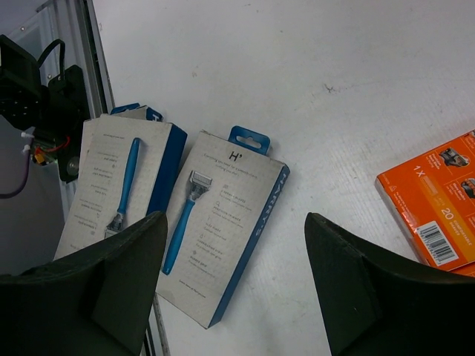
Operator: To open up space between the gripper and the orange pack seen at (427, 192), which way should the gripper move sideways?
Robot: left
Operator: In the picture, would the blue razor seen at (200, 182) be moved right or left to get to the orange pack seen at (427, 192)?
Robot: right
Operator: If the gripper travels 30 cm the way it's pointing, do its fingertips stop short of the point level with the blue razor seen at (200, 182)? True or false?
Robot: False.
